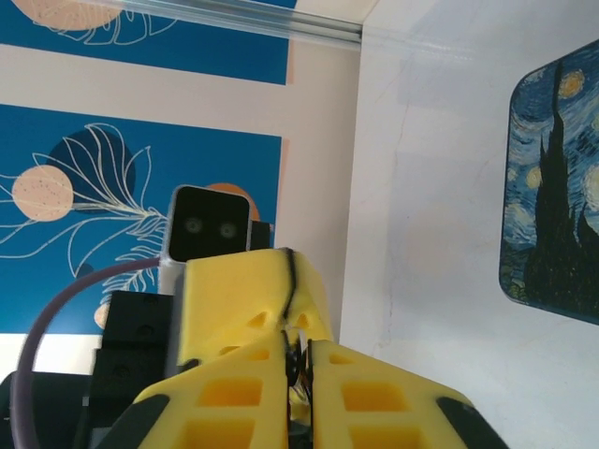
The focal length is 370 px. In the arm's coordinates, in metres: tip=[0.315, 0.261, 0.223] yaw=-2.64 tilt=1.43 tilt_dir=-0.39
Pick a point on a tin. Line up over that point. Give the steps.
Tin: pixel (557, 186)
Where the gripper would land: right of the image
Offset right in the image ≈ -0.029 m
Offset up in the image ≈ 0.084 m
Image right, in the arm's axes = (cos(yaw), sin(yaw)) = (cos(-2.64), sin(-2.64)) = (-0.877, -0.481)
Image up, in the arm's axes = (-sin(yaw), cos(yaw)) = (0.481, -0.877)
Move = offset right × image right + offset up × image up = -0.029 × (-0.877, -0.481) + 0.084 × (0.481, -0.877) = (0.066, -0.060) m
New position = tip + move = (0.315, 0.261) + (0.066, -0.060) = (0.381, 0.201) m
Length of the move = √(0.066² + (-0.060)²) = 0.089 m
Already lined up (within 0.02 m)? 0.089 ≥ 0.02, so no
